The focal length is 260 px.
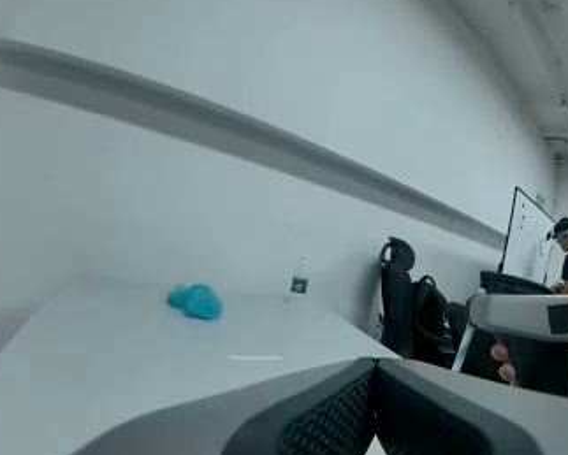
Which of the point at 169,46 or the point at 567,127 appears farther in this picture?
the point at 567,127

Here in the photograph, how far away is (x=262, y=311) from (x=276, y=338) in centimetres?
21.8

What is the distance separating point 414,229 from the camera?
5.597ft

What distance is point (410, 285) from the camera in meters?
1.137

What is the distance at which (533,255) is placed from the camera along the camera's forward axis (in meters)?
1.559

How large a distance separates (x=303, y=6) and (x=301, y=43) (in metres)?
0.216

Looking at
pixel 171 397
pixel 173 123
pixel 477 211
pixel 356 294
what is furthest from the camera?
pixel 477 211

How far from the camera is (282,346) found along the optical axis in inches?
28.60

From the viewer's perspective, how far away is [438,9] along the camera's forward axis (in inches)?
56.92

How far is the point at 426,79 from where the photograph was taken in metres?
1.461

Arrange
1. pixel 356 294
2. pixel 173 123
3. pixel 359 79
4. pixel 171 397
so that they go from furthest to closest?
pixel 356 294 > pixel 359 79 > pixel 173 123 > pixel 171 397

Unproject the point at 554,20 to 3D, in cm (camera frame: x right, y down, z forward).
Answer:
(207.7, -186.6, 112.7)

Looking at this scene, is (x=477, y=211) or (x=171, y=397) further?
(x=477, y=211)

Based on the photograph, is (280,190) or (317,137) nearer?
(317,137)

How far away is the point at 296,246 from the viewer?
1.407m

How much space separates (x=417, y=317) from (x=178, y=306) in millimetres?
1079

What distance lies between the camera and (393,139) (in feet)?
4.586

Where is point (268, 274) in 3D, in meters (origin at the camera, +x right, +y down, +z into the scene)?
(-0.084, 0.238, 1.362)

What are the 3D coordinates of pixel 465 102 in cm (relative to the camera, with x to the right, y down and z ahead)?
(133.5, -101.4, 162.5)

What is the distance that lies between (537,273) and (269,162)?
2416 mm

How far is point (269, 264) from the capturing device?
1.359 m

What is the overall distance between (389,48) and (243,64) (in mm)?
897

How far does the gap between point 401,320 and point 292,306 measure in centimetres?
57.0
